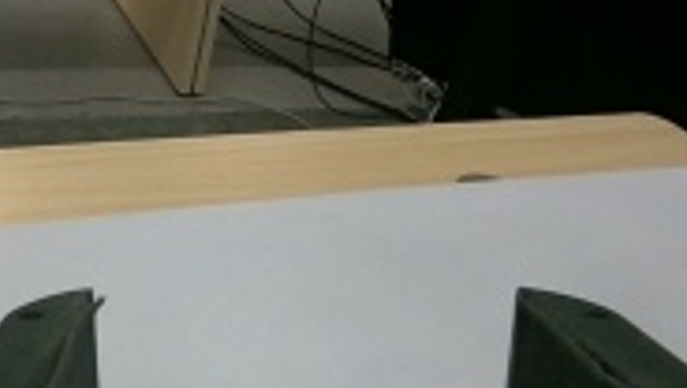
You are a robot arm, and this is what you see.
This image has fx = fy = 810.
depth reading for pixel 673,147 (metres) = 0.669
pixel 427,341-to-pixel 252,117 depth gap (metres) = 1.516
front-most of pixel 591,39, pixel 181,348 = pixel 181,348
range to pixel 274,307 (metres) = 0.352
